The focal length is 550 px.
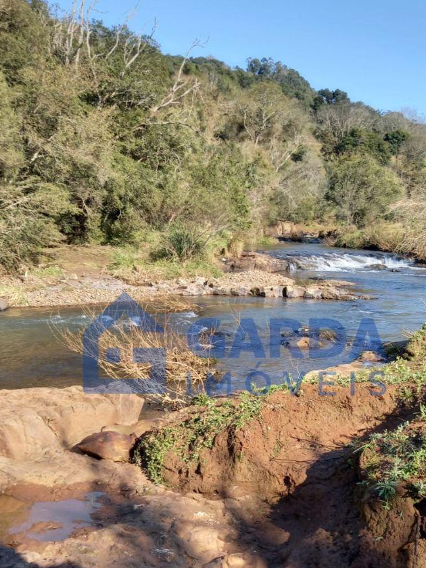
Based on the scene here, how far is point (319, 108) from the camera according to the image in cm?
8014

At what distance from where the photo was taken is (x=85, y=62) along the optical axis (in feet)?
86.2

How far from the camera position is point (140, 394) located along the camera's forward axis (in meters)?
8.91

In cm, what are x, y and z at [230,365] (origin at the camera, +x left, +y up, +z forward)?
(-35, -168, 1114)

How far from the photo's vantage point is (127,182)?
23.6 metres

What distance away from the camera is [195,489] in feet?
19.0

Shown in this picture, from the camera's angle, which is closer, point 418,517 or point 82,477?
point 418,517

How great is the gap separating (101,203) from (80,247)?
6.66ft

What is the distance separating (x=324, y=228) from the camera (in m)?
43.2

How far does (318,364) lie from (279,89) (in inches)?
1938

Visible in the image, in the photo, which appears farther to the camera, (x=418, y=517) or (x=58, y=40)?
(x=58, y=40)

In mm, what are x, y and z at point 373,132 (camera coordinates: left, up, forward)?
(-19318, 18031, 67613)

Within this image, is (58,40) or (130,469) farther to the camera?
(58,40)

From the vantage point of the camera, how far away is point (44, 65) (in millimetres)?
21993

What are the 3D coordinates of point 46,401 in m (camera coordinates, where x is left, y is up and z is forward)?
(2.30, -1.64, 7.59)

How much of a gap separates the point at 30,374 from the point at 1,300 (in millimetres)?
6820

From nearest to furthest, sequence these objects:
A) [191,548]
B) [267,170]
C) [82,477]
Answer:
[191,548]
[82,477]
[267,170]

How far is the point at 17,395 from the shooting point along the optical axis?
782 cm

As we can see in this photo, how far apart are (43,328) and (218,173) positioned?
1424 cm

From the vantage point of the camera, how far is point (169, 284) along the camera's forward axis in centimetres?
2084

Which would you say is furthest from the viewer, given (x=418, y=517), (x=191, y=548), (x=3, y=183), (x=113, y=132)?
(x=113, y=132)

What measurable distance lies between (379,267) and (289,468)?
2330 centimetres

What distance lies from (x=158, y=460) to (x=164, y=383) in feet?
10.1
